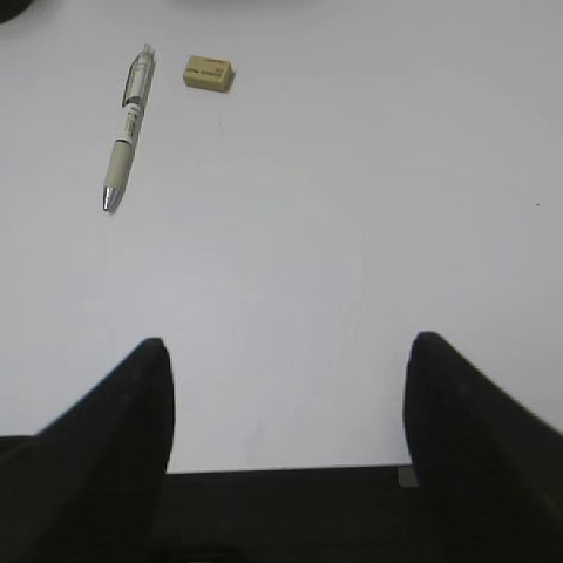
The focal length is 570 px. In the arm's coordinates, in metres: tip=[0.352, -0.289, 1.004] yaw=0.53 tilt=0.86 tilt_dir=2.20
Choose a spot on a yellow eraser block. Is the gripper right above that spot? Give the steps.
Yellow eraser block: pixel (204, 73)
Where the gripper would land: (327, 468)
Offset right in the picture ≈ -0.078 m
Offset up in the picture ≈ 0.270 m
Picture right, in the arm's axes = (cos(yaw), sin(yaw)) = (cos(0.53), sin(0.53)) = (0.863, 0.506)
Picture up, in the arm's axes = (-sin(yaw), cos(yaw)) = (-0.506, 0.863)
Move = offset right × picture right + offset up × picture up = -0.078 × (0.863, 0.506) + 0.270 × (-0.506, 0.863) = (-0.204, 0.194) m
New position = tip + move = (0.352, -0.289) + (-0.204, 0.194) = (0.148, -0.095) m
Distance to move = √((-0.204)² + 0.194²) = 0.282 m
Lined up (within 0.02 m)? 0.282 ≥ 0.02, so no
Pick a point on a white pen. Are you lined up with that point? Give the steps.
White pen: pixel (142, 69)
Where the gripper would land: (327, 468)
Offset right in the picture ≈ -0.128 m
Offset up in the picture ≈ 0.282 m
Picture right, in the arm's axes = (cos(yaw), sin(yaw)) = (cos(0.53), sin(0.53)) = (0.863, 0.506)
Picture up, in the arm's axes = (-sin(yaw), cos(yaw)) = (-0.506, 0.863)
Move = offset right × picture right + offset up × picture up = -0.128 × (0.863, 0.506) + 0.282 × (-0.506, 0.863) = (-0.253, 0.179) m
New position = tip + move = (0.352, -0.289) + (-0.253, 0.179) = (0.099, -0.110) m
Distance to move = √((-0.253)² + 0.179²) = 0.310 m
Lined up (within 0.02 m)? 0.310 ≥ 0.02, so no
